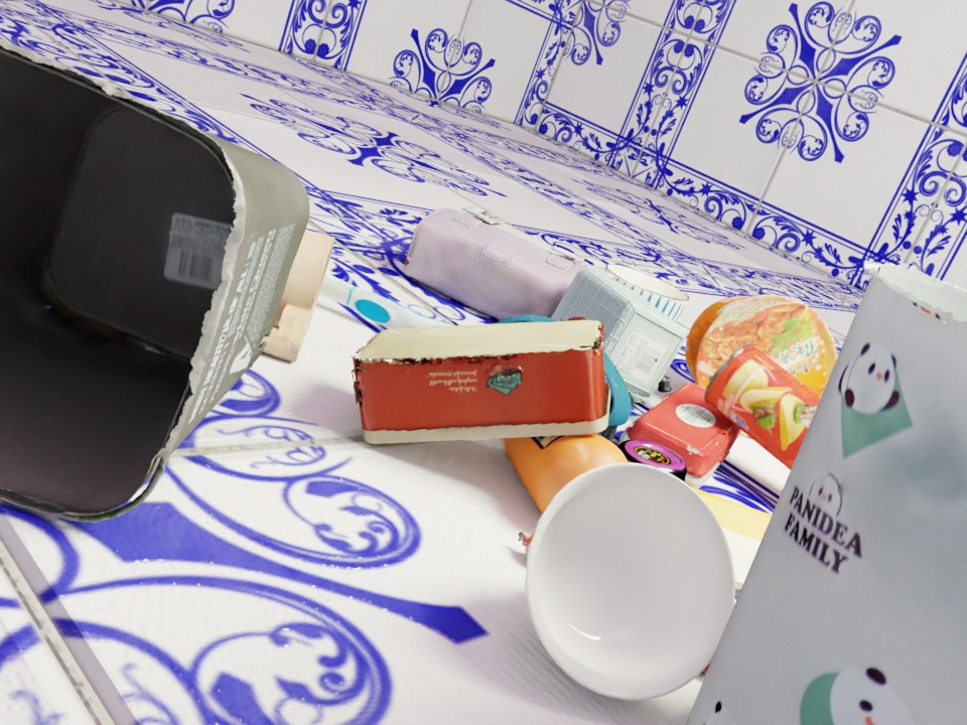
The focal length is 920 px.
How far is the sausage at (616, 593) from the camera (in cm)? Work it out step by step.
Edges: (527, 599), (733, 599)
True size ≈ 12.1 cm
Size in pixels = 733 − 527 = 206 px
Distance = focal length × true size ÷ size in pixels = 920 × 12.1 ÷ 206 = 54.0 cm
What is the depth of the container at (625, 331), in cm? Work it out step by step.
Edges: (564, 293), (667, 368)
True size ≈ 12.7 cm
Size in pixels = √((667 − 564)² + (368 − 293)²) = 127 px
Distance = focal length × true size ÷ size in pixels = 920 × 12.7 ÷ 127 = 92.0 cm
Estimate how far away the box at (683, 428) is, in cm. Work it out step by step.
Edges: (649, 409), (718, 467)
True size ≈ 8.3 cm
Size in pixels = √((718 − 649)² + (467 − 409)²) = 90 px
Distance = focal length × true size ÷ size in pixels = 920 × 8.3 ÷ 90 = 84.8 cm
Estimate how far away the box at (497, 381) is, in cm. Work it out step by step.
Edges: (354, 388), (605, 376)
True size ≈ 17.4 cm
Size in pixels = √((605 − 354)² + (388 − 376)²) = 251 px
Distance = focal length × true size ÷ size in pixels = 920 × 17.4 ÷ 251 = 63.8 cm
